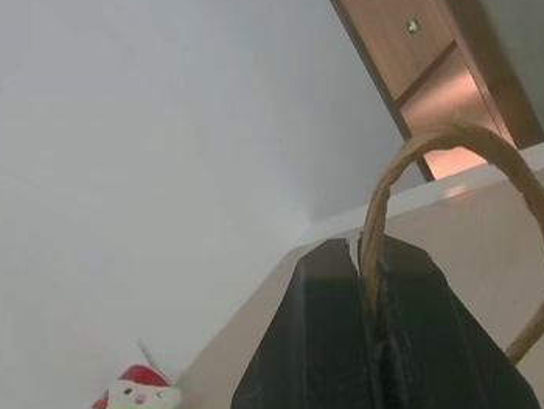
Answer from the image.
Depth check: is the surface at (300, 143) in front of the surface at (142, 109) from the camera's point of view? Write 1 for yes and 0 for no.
0
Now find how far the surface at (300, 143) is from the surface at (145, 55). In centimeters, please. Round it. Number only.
29
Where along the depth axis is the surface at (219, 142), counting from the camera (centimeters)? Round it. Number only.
87
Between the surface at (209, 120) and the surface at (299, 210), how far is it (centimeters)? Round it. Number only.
20
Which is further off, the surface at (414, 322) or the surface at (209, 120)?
surface at (209, 120)
